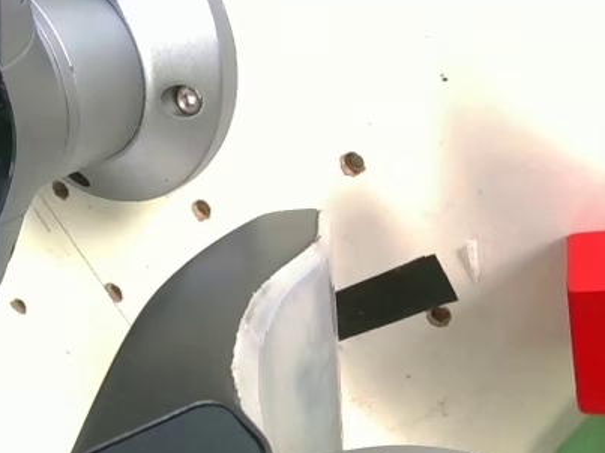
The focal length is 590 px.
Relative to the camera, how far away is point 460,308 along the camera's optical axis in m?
0.208

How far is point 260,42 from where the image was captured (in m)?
0.199

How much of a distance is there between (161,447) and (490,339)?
0.164m

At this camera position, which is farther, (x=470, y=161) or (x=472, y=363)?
(x=472, y=363)

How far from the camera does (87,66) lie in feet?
0.558

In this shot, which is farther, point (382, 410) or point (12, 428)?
point (12, 428)

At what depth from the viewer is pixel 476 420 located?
22.4 cm

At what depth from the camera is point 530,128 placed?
176 millimetres

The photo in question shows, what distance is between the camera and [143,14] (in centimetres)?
18.6

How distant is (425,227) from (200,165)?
8.4 cm

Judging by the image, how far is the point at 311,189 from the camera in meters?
0.212

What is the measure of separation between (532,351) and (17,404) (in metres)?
0.291

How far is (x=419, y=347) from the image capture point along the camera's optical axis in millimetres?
221

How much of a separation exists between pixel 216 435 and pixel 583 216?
151 millimetres

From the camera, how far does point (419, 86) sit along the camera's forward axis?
18.4cm

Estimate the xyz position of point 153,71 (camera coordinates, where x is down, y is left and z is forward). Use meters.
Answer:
(-0.049, 0.047, 0.191)

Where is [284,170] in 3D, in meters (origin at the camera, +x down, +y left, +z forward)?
(-0.020, 0.006, 0.214)

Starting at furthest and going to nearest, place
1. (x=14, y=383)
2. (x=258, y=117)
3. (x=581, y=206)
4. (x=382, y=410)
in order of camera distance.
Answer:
(x=14, y=383)
(x=382, y=410)
(x=258, y=117)
(x=581, y=206)

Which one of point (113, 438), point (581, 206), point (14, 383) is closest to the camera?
point (113, 438)

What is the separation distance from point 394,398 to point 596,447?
78mm

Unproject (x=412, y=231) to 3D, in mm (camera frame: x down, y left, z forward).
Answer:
(2, -38, 204)

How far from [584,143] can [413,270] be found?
0.231 feet

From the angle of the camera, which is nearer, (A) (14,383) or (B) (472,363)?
(B) (472,363)
